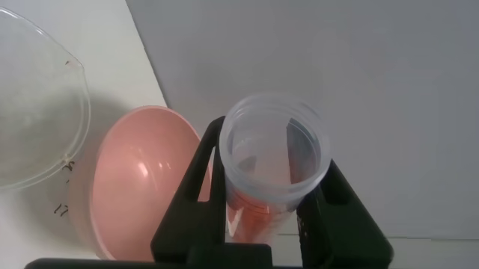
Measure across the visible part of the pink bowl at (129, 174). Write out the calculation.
Physical size ≈ 12.7 cm
Edge pixels: (97, 254), (156, 107)
Size in the image = √((156 - 97)² + (254 - 107)²) = 158 px
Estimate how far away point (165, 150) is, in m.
0.276
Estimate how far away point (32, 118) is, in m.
0.198
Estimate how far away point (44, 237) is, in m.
0.193
